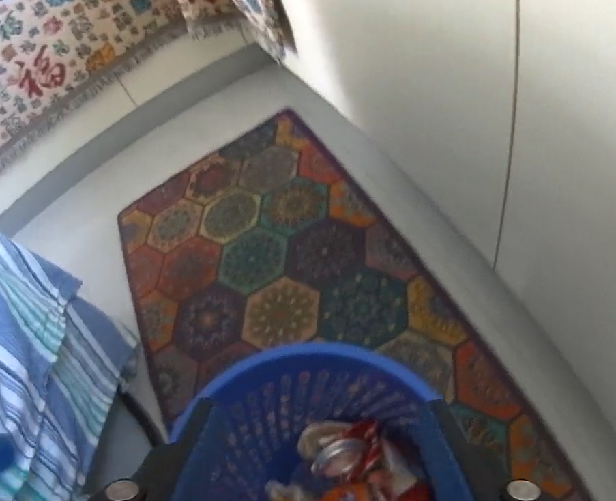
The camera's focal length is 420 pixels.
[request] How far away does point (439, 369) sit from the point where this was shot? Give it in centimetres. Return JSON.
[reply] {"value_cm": 53.0}
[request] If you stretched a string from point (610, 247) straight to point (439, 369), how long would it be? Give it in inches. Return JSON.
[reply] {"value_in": 12.7}
